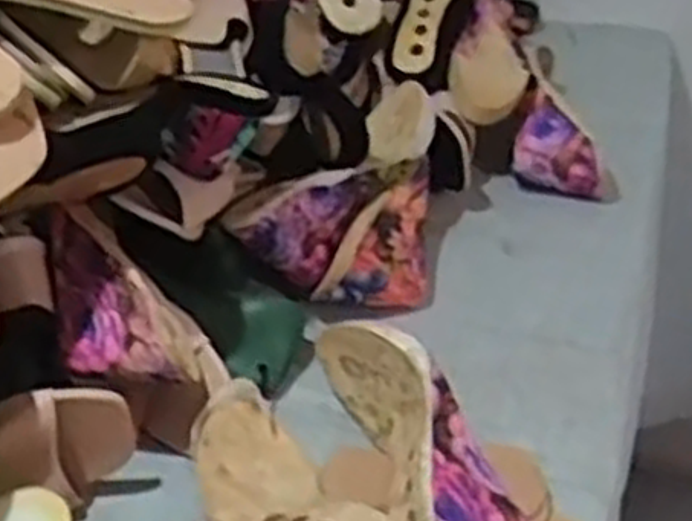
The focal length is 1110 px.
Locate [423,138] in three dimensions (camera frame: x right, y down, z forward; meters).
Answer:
(0.069, -0.109, 0.992)

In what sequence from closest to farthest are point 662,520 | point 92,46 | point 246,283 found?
1. point 92,46
2. point 246,283
3. point 662,520

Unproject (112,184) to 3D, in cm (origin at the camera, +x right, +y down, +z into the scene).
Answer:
(-16.4, -5.3, 77.2)

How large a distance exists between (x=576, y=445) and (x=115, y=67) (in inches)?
17.26

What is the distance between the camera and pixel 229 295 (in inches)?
35.59

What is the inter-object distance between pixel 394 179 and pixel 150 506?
13.90 inches

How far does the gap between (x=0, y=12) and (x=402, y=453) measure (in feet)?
1.446

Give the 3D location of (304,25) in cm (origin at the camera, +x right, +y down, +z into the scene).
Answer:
(-3.6, -20.9, 97.7)

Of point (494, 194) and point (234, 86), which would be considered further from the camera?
point (494, 194)

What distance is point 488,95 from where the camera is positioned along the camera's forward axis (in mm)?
1106

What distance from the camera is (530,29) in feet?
4.591

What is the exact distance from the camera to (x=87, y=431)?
0.776 m

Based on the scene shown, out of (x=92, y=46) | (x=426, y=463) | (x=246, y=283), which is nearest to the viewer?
(x=426, y=463)

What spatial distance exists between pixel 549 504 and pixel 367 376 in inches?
6.24

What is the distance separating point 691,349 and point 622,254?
2.000ft

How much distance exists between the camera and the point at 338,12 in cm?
116.2

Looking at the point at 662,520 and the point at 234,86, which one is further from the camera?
the point at 662,520

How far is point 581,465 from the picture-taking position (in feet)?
2.695

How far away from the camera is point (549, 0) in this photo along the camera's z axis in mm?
1409

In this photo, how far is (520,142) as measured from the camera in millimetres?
1100

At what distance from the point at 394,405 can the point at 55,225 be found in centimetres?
28.5

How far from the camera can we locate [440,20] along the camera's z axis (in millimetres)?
1117

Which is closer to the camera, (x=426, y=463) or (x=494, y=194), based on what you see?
(x=426, y=463)
